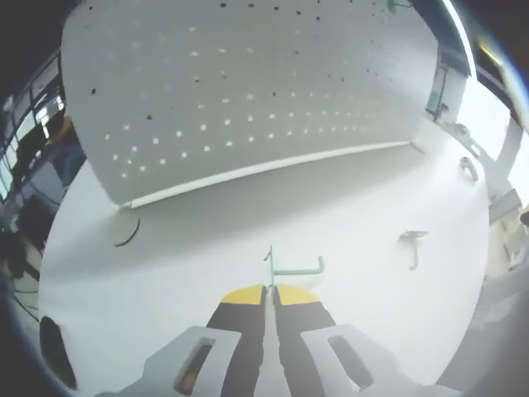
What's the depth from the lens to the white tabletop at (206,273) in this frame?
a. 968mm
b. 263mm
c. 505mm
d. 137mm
d.
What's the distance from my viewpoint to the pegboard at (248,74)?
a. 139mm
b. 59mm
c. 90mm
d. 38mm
a.
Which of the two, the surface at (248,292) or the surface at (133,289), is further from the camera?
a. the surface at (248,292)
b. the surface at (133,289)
b.
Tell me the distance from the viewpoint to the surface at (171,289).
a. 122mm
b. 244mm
a.
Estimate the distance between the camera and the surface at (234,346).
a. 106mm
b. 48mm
b.
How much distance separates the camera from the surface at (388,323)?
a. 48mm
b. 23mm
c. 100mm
c.
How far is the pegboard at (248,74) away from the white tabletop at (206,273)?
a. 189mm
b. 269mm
a.
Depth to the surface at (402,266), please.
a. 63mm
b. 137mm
b.
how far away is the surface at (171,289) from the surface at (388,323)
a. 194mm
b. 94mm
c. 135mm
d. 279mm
a.
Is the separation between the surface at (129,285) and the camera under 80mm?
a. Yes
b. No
b.
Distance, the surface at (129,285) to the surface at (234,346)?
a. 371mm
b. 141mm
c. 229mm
b.
